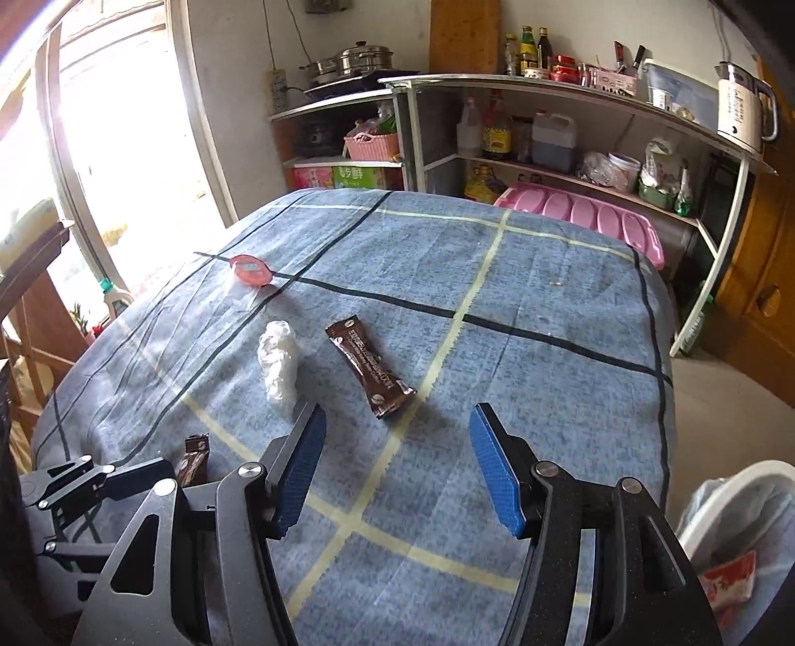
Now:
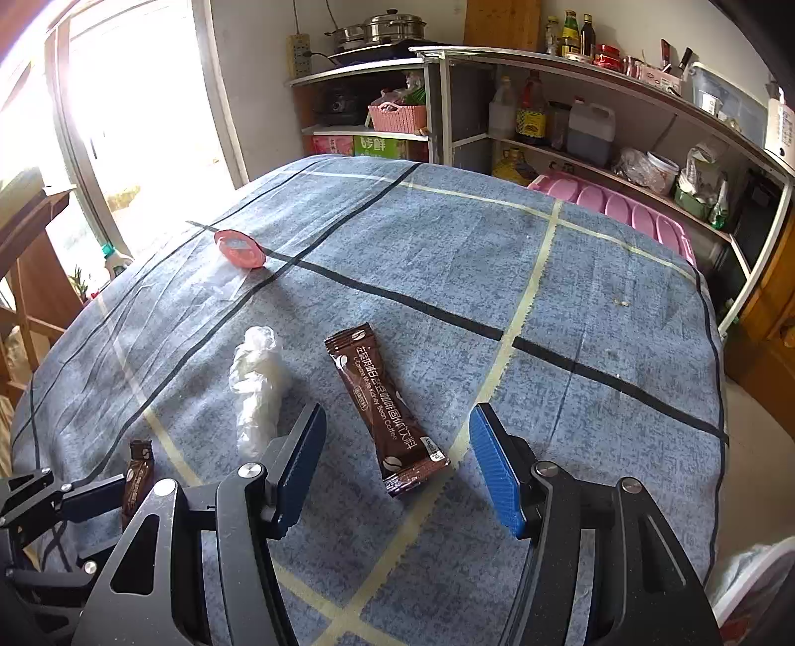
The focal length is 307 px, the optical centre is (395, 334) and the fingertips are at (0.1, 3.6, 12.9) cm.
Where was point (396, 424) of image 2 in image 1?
[379, 373]
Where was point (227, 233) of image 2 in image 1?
[240, 258]
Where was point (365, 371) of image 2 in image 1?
[356, 345]
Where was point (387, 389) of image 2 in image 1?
[372, 354]
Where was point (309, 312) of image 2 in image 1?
[311, 312]
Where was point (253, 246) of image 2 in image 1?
[262, 267]
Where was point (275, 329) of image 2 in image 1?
[288, 322]
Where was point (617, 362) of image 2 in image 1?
[548, 324]
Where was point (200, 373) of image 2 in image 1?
[229, 363]
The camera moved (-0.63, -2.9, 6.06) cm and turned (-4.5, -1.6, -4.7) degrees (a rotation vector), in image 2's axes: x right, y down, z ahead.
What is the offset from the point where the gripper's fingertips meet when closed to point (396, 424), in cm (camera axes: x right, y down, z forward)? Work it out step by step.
In image 1: (379, 373)
Lens distortion: small
Without the rotation = (379, 373) rotated by (4.5, 1.6, 4.7) degrees = (386, 348)
Parallax in y = 348 - 424 = -76 px
Pixels from centre = 348 - 334 = 14 px
Depth = (focal length * move down - pixels from centre * move ahead) / parallax = (307 * (-2.9) - 14 * 6.06) / (-76) = (-890.3 - 84.84) / (-76) = -975.14 / (-76) = 12.8 cm
Right of the camera ≈ 0.0 cm
Down from the camera ≈ 3.9 cm
Offset = (right, down, depth) - fingertips = (0.0, 3.9, 12.8) - (0.1, 3.6, 12.9) = (-0.1, 0.3, -0.1) cm
Is that point where the fingertips would close? yes
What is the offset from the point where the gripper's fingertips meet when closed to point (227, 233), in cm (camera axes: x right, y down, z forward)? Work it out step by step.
In image 1: (240, 258)
Lens distortion: too large to triangulate
Estimated depth ≈ 19.5 cm
Right of the camera ≈ -12.6 cm
Down from the camera ≈ -7.6 cm
Offset = (right, down, depth) - fingertips = (-12.6, -7.6, 19.5) - (0.1, 3.6, 12.9) = (-12.7, -11.2, 6.6) cm
Is that point where the fingertips would close? no
